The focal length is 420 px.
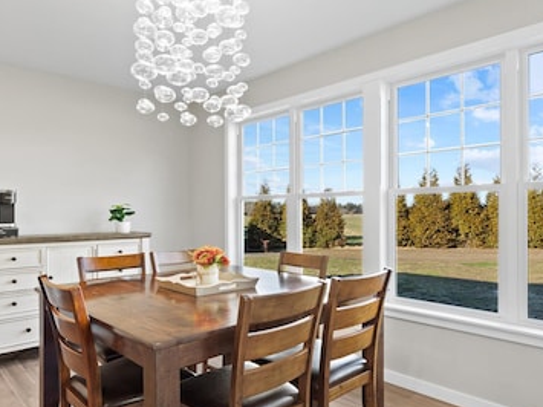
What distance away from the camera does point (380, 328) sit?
2049 mm

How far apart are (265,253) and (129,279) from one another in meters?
2.14

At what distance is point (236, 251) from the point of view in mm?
4776

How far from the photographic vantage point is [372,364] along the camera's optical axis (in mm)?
2012

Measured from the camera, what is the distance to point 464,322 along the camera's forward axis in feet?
9.25

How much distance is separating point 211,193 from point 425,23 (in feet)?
9.55

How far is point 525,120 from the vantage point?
8.82 feet

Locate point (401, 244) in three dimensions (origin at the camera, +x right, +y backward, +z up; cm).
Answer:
(104, -338, -32)

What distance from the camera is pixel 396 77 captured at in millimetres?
3276

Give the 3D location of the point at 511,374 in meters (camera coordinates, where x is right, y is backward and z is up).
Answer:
(1.48, -2.62, -1.05)

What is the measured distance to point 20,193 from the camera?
4011 millimetres

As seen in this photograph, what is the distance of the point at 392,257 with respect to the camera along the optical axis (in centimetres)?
338

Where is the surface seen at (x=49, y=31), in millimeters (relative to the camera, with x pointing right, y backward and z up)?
(-1708, -3257, 1324)

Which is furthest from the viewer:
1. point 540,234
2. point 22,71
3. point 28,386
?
point 22,71

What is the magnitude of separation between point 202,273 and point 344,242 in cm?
186

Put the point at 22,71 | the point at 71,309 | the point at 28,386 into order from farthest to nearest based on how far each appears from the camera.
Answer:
1. the point at 22,71
2. the point at 28,386
3. the point at 71,309

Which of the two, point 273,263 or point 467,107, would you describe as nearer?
point 467,107

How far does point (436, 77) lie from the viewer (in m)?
3.15

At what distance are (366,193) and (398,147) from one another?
1.45 ft

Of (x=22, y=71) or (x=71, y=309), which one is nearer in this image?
(x=71, y=309)

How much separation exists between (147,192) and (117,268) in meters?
2.24

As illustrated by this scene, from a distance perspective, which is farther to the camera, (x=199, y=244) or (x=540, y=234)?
(x=199, y=244)

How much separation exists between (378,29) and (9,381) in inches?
156
